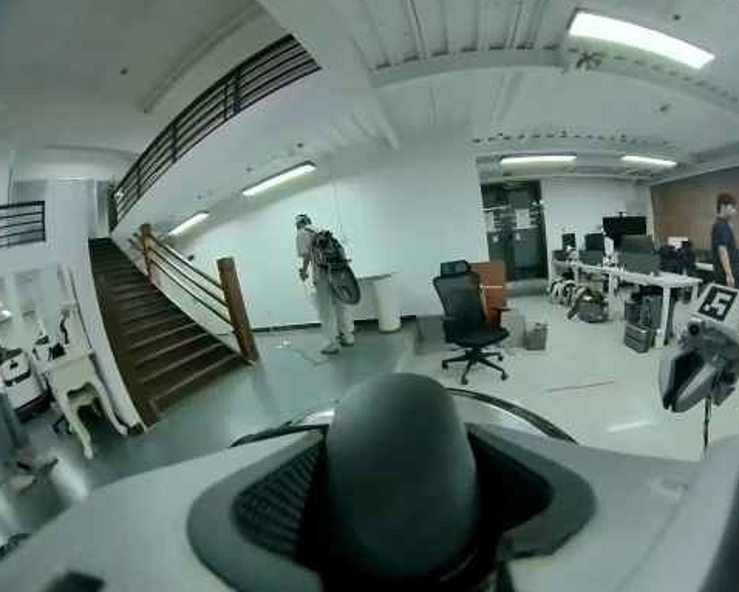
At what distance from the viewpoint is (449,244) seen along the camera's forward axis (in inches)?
117.47

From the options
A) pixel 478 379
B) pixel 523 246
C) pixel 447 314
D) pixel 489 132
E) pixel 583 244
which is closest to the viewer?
pixel 478 379

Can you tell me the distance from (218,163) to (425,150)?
9.032 feet

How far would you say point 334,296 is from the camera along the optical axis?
8.344ft

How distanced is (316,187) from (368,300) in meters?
1.870

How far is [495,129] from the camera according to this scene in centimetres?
270.5

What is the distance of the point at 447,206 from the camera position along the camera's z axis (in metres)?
2.890

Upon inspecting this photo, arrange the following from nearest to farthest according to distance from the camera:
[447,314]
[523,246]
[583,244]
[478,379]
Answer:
[478,379]
[447,314]
[583,244]
[523,246]

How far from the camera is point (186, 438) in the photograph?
1286 millimetres

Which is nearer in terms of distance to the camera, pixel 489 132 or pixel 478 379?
pixel 478 379

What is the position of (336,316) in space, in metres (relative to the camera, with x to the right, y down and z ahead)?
(-0.377, 0.224, 2.625)

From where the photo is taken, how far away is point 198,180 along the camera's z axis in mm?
2928

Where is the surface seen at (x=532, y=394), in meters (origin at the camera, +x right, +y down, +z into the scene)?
(1.334, 0.794, 1.548)

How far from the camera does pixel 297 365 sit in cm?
238.5

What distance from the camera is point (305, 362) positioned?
2424 mm

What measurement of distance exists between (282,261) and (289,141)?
1834 mm

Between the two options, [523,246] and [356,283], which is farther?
[523,246]

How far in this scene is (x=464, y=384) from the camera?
1.938m

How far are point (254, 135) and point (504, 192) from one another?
195.25 inches

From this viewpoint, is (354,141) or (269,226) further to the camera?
(269,226)

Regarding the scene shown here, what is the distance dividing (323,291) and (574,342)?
298.8 centimetres

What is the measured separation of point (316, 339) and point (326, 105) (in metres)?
2.818

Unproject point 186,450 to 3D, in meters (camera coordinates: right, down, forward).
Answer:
(-1.264, 1.004, 1.162)
